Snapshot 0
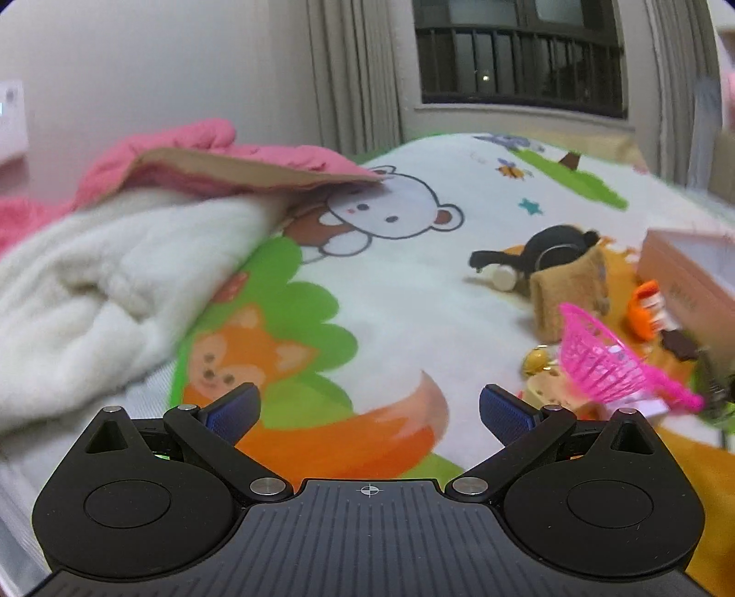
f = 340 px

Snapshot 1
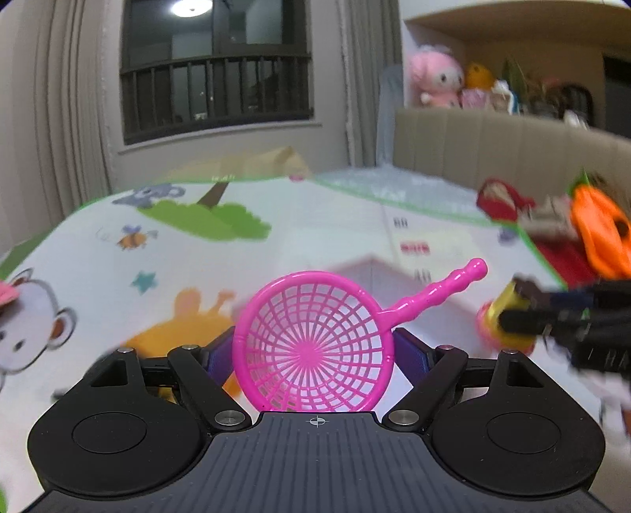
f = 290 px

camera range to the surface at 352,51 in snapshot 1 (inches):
71.7
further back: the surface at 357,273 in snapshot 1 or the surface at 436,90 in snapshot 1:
surface at 436,90 in snapshot 1
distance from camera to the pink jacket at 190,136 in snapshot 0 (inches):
18.0
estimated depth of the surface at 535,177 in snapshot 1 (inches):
31.9
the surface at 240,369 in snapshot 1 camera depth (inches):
4.9
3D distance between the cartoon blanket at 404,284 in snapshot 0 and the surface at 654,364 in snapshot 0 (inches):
10.2
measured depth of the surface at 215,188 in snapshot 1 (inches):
27.2
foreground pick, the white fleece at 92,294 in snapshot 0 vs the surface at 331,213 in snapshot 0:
white fleece at 92,294 in snapshot 0
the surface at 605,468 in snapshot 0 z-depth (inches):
2.2
